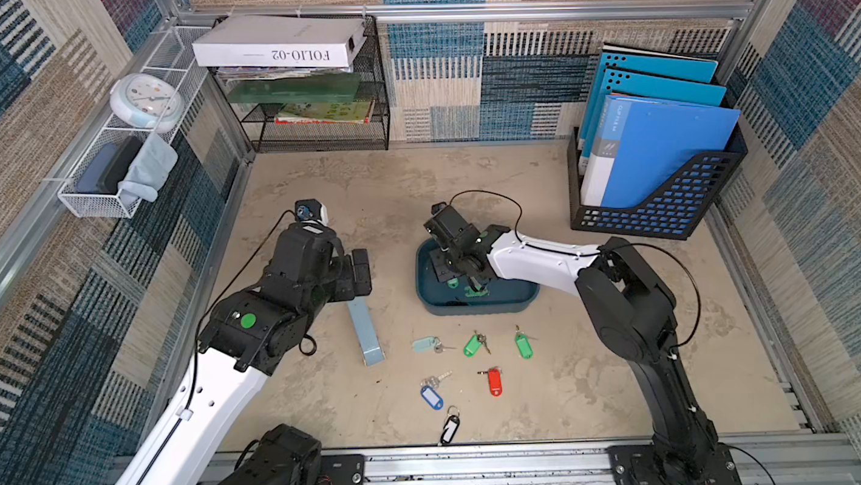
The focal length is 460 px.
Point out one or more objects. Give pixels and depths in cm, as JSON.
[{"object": "colourful magazine on shelf", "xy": [330, 111], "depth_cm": 102.2}, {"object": "green book on shelf", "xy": [333, 87], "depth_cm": 103.4}, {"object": "round white clock", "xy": [146, 100], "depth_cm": 76.3}, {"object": "white folio box", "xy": [296, 39], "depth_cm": 83.2}, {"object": "blue clip file folder", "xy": [643, 143], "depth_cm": 89.1}, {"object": "black mesh file holder", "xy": [672, 211], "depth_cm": 97.4}]
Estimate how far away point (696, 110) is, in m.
0.87
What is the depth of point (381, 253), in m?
1.03
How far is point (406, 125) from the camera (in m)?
1.22
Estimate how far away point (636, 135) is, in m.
0.91
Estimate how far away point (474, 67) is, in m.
1.10
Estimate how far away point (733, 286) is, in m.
0.98
